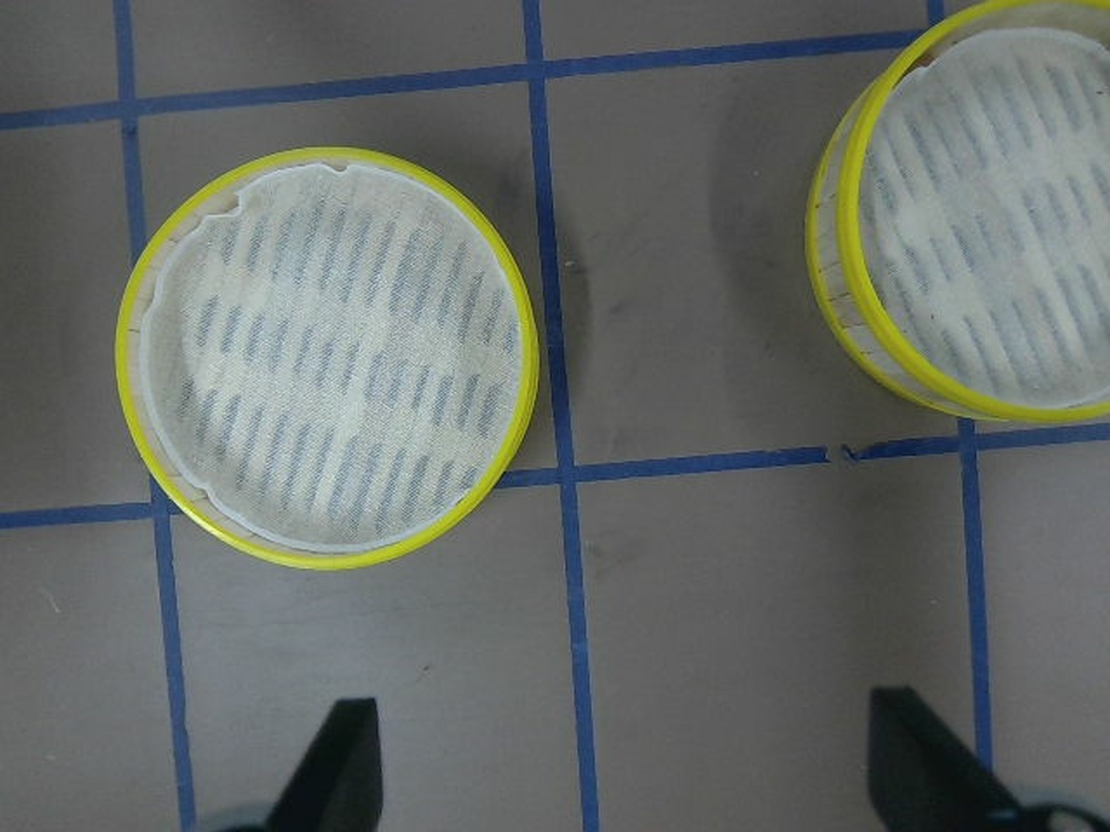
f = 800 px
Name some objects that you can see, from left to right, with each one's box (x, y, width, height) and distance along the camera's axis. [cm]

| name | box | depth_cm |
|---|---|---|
| round yellow-rimmed container | [114, 147, 425, 423] | 41.2 |
| white cloth | [140, 165, 382, 388] | 44.4 |
| round yellow-rimmed container | [805, 0, 305, 423] | 42.6 |
| white cloth | [860, 28, 250, 379] | 45.3 |

